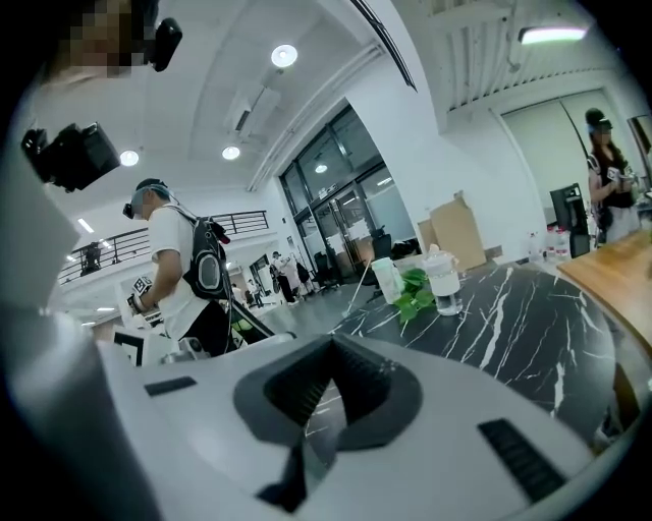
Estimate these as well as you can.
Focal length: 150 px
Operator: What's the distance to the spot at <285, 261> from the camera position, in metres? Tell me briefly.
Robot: Along the camera's viewing axis, the spot at <285, 261> is 4.376 m out.
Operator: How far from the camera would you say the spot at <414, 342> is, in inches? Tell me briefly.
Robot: In camera coordinates, the spot at <414, 342> has a depth of 13.0 in.
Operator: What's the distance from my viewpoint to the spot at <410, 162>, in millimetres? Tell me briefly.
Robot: From where the picture was taken, the spot at <410, 162> is about 2471 mm away.
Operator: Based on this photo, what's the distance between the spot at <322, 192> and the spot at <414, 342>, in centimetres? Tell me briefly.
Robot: Measured point to point, the spot at <322, 192> and the spot at <414, 342> are 444.1 cm apart.
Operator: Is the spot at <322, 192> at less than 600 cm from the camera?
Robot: yes
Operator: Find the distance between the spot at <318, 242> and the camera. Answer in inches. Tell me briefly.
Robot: Along the camera's viewing axis, the spot at <318, 242> is 185.7 in out.
